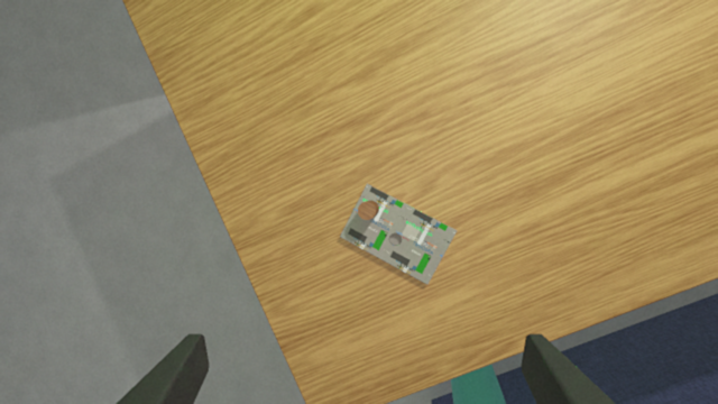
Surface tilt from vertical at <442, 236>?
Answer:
approximately 90 deg
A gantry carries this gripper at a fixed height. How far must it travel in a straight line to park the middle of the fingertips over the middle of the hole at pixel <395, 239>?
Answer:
approximately 0.9 inches
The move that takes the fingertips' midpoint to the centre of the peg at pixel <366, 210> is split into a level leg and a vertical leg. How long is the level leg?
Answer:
approximately 1.8 inches
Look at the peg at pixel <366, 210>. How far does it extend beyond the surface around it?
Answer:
approximately 1.1 inches
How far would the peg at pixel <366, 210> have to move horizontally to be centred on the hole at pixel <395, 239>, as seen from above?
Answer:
approximately 1.6 inches
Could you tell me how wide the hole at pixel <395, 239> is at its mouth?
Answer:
approximately 0.5 inches
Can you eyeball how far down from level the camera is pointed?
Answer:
approximately 80 deg
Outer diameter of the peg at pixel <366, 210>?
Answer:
approximately 0.7 inches
